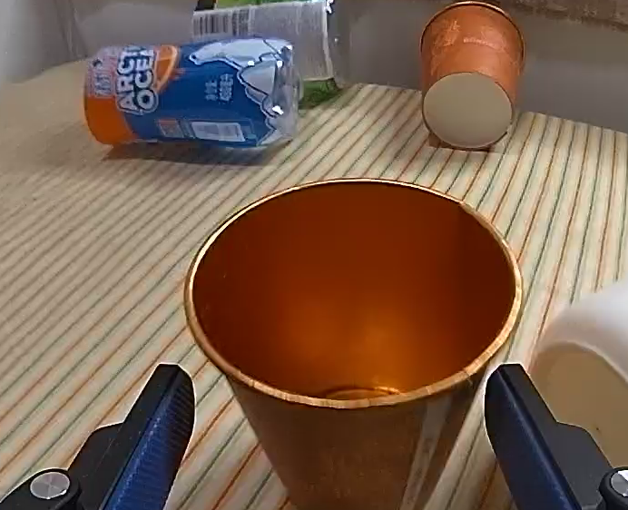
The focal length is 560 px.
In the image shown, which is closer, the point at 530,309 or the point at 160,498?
the point at 160,498

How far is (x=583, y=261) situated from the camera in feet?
0.774

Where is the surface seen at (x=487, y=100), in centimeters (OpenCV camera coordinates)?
(9.4, -8.4, 28.5)

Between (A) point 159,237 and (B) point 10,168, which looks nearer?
(A) point 159,237

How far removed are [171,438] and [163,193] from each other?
0.217m

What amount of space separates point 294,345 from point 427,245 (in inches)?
1.84

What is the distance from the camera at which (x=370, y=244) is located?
0.150 meters

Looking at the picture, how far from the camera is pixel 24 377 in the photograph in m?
0.205

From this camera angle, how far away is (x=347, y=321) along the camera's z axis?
160 millimetres

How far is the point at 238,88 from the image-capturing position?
0.286 meters

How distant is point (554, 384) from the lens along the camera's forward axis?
5.70 inches

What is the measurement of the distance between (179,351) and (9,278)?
0.111m

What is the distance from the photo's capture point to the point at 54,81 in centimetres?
45.9

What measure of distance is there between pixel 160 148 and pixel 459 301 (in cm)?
25.5

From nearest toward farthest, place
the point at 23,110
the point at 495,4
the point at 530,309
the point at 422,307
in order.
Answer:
the point at 422,307 → the point at 530,309 → the point at 495,4 → the point at 23,110

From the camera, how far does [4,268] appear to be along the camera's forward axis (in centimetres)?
25.9

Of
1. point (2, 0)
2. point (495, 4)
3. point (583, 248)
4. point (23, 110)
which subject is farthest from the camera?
point (2, 0)

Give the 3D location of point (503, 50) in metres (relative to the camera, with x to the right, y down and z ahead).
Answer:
(0.110, -0.119, 0.297)

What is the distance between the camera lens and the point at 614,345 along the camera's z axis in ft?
0.394

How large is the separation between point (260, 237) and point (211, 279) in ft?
0.066

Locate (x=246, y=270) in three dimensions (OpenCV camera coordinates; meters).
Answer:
(-0.017, 0.004, 0.140)

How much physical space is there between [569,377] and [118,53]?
0.298 metres
